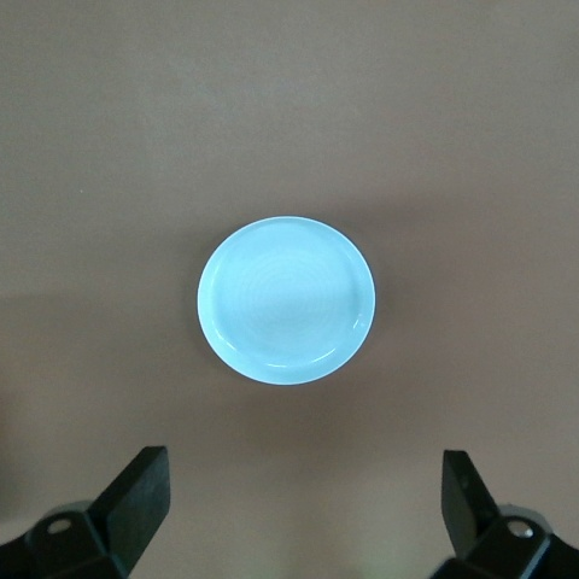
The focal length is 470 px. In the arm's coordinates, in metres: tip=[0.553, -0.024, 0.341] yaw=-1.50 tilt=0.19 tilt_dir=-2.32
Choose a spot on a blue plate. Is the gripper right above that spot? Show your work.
Blue plate: pixel (285, 288)
Going straight down, the gripper lands at: (284, 267)
Offset right in the picture: about 0.000 m
Offset up in the picture: about -0.023 m
Picture right, in the arm's axes = (cos(yaw), sin(yaw)) = (cos(-1.50), sin(-1.50)) = (0.071, -0.997)
Picture up, in the arm's axes = (-sin(yaw), cos(yaw)) = (0.997, 0.071)
Move = offset right * picture right + offset up * picture up = 0.000 * (0.071, -0.997) + (-0.023) * (0.997, 0.071) = (-0.023, -0.002) m
Target = tip + move = (0.553, -0.024) + (-0.023, -0.002) = (0.530, -0.026) m
Distance to move = sqrt((-0.023)^2 + (-0.002)^2) = 0.023 m
Lined up (within 0.02 m)? 0.023 >= 0.02, so no
